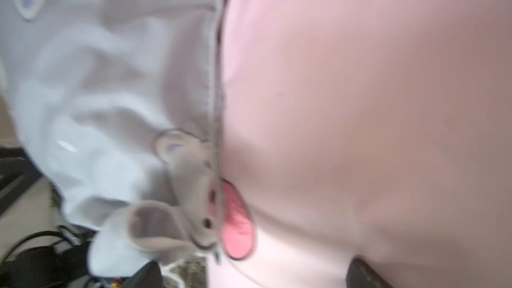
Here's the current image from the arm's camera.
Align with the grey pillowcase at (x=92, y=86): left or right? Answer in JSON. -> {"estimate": "left"}
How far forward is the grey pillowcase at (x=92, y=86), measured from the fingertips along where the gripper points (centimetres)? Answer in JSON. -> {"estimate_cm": 4.7}
